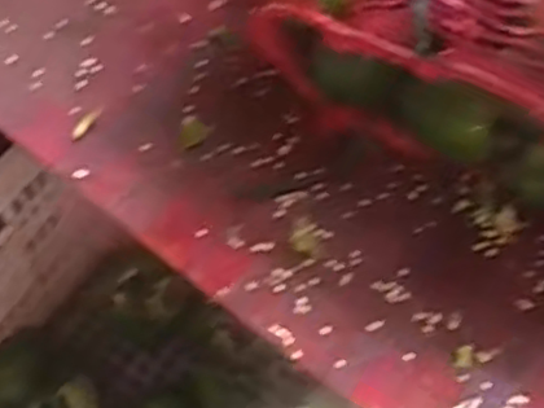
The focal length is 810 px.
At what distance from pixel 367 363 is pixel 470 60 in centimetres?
20.1

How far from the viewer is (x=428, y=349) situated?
54.1cm

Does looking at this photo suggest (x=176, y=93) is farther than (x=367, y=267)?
Yes

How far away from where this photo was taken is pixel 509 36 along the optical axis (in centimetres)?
49.6

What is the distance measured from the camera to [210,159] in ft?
1.96

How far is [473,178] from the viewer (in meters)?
0.62

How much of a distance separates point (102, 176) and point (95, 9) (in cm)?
16.4

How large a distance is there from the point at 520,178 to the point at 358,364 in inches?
6.74

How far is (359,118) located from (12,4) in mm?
298

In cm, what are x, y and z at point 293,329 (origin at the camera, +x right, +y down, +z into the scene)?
(1.3, 8.3, 53.6)

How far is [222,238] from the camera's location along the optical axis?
561mm

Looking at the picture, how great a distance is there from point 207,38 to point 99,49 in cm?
8.8

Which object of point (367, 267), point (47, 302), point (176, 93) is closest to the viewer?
point (367, 267)

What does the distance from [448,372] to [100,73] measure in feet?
1.12

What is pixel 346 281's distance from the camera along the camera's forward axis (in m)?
0.56

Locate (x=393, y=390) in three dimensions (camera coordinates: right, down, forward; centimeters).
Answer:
(7.6, 12.0, 52.4)

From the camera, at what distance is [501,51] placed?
1.650 feet

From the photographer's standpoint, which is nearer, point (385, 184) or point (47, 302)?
point (385, 184)

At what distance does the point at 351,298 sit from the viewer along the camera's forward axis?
21.73 inches

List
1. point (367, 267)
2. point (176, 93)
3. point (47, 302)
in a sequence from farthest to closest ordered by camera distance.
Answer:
point (47, 302) → point (176, 93) → point (367, 267)

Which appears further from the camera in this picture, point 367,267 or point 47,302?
point 47,302

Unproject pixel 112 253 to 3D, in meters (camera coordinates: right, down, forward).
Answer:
(-0.182, 0.056, 0.898)

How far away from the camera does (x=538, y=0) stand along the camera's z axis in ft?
1.64
